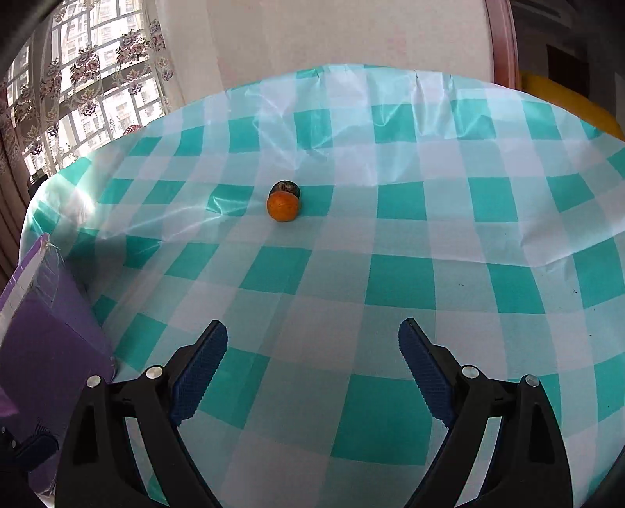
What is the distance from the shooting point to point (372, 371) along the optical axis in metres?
0.14

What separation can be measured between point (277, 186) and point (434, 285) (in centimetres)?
21.7

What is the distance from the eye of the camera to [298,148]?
12.31 inches

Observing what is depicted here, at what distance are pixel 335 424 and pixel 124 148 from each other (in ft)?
1.75

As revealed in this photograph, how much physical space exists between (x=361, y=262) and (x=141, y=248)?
299 millimetres

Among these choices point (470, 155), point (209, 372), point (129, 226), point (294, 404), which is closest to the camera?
point (209, 372)

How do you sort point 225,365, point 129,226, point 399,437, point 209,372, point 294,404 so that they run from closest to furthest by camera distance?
point 209,372 → point 399,437 → point 294,404 → point 225,365 → point 129,226

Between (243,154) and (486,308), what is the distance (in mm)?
361

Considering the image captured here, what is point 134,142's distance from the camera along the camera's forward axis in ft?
1.11

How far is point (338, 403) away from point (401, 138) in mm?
295

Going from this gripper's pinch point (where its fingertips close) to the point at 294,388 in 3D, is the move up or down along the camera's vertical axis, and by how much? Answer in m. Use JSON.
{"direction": "down", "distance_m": 0.047}

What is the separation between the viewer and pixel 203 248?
10.55 inches

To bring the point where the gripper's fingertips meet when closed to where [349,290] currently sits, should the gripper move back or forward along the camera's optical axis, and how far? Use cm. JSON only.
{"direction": "forward", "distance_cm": 6.3}

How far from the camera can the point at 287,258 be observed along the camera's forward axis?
0.23 meters

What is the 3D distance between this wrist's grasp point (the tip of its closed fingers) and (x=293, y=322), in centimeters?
5.3

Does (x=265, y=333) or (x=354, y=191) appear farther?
(x=354, y=191)

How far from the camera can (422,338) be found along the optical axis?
0.09 m

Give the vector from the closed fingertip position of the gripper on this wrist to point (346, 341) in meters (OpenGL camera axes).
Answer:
(0.021, -0.021, -0.030)

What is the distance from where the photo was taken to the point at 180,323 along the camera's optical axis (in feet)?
0.62

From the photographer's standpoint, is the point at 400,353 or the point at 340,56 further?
the point at 340,56

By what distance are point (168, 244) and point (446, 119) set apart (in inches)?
16.04

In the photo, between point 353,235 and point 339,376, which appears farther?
point 353,235

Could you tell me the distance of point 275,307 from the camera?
7.50 inches

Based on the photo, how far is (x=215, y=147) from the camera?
33.7 cm

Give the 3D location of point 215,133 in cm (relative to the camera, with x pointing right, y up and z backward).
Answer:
(-16.1, 20.4, -32.9)

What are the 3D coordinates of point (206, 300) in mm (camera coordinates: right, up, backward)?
(-101, -39, -207)

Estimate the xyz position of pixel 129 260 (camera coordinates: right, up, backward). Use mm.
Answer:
(-271, -3, -277)
